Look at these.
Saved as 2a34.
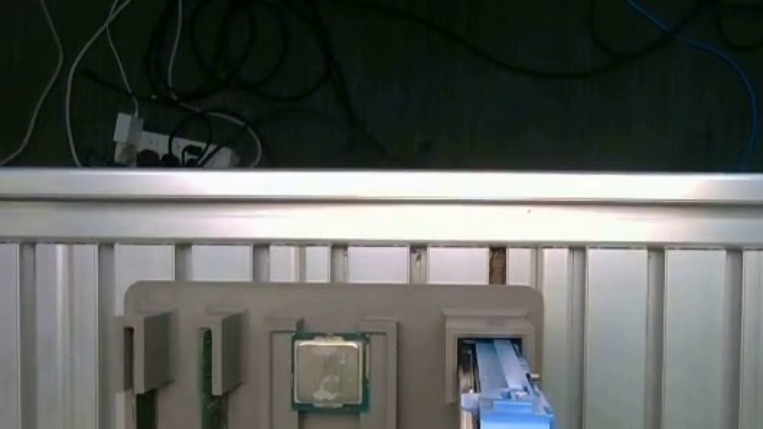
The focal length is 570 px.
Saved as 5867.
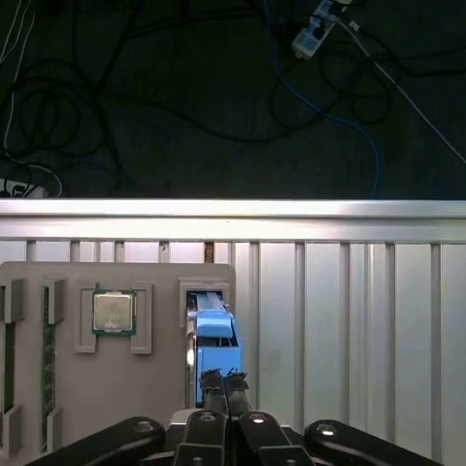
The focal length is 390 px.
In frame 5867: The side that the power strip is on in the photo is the right.
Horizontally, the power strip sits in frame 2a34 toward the left.
